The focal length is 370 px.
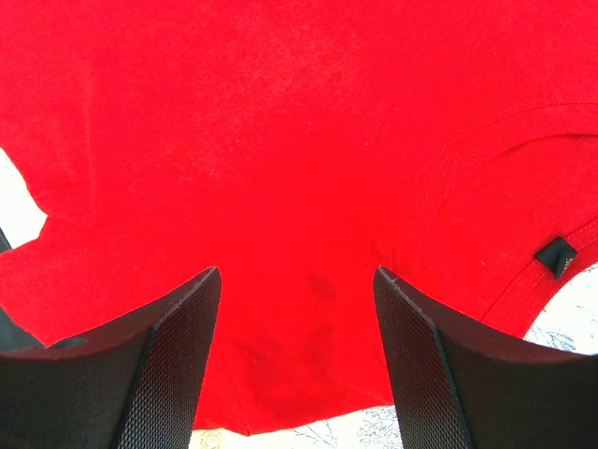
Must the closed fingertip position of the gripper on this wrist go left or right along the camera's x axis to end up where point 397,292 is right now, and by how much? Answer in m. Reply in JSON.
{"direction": "right", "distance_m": 0.033}

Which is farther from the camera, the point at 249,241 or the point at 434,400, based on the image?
the point at 249,241

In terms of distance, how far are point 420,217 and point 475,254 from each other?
37 millimetres

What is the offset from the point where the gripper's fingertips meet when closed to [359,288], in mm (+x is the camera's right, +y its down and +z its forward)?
(37, 17, 72)

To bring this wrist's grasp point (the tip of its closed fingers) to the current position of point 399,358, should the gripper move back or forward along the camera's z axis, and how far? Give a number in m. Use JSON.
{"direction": "back", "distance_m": 0.037}

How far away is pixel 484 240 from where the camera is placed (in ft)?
0.671

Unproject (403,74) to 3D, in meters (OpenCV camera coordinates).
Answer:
(0.060, -0.089, 0.210)

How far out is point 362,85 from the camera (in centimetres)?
21.5

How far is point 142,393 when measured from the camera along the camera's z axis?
0.078m

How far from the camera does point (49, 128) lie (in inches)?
10.25

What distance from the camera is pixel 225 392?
0.780 ft

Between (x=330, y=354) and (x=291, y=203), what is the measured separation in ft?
0.315

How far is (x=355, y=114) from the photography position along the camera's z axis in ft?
0.710

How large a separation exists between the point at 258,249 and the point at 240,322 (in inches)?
1.91

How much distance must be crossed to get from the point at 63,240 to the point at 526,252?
0.969 feet

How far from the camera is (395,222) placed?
21.4 centimetres

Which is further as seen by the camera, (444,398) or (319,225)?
(319,225)

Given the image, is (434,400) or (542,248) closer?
(434,400)

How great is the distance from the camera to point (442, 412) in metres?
0.079

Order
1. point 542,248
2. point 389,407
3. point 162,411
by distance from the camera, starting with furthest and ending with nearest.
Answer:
point 389,407
point 542,248
point 162,411

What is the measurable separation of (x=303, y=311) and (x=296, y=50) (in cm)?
16.0

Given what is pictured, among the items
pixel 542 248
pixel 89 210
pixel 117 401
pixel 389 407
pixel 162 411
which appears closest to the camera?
pixel 117 401

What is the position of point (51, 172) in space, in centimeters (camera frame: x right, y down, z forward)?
(-17.7, -4.0, 26.0)

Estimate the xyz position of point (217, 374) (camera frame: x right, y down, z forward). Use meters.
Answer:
(-0.053, 0.095, 0.238)

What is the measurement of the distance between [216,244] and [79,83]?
15.0 cm

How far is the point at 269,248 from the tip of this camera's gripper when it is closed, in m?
0.084

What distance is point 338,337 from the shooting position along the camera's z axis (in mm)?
225
